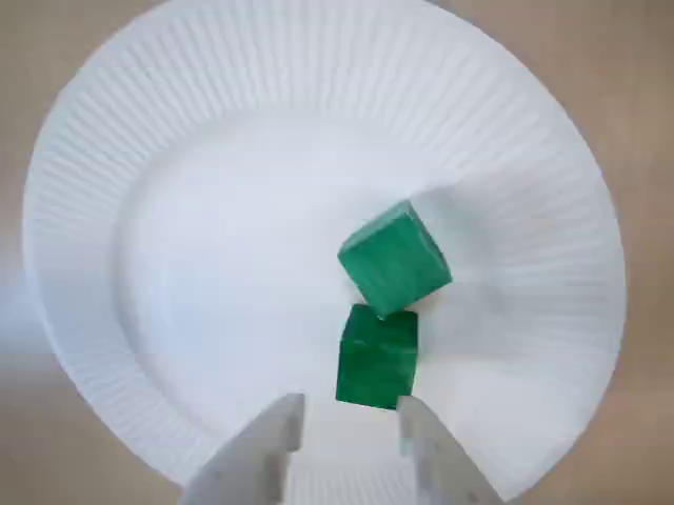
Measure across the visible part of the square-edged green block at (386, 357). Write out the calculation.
Actual size ≈ 2.0 cm
Edge pixels: (340, 351), (415, 362)
Size in pixels = √((415 − 340)² + (362 − 351)²) = 76 px
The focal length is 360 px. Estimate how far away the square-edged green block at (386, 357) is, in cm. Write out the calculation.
Distance from the camera = focal length × actual size / size in pixels = 360 × 2.0 / 76 = 9.5 cm
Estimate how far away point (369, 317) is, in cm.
11.0
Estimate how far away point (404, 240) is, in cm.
9.0
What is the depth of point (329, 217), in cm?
10.9
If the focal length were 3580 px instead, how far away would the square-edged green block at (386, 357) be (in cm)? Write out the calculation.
Distance from the camera = focal length × actual size / size in pixels = 3580 × 2.0 / 76 = 94.2 cm
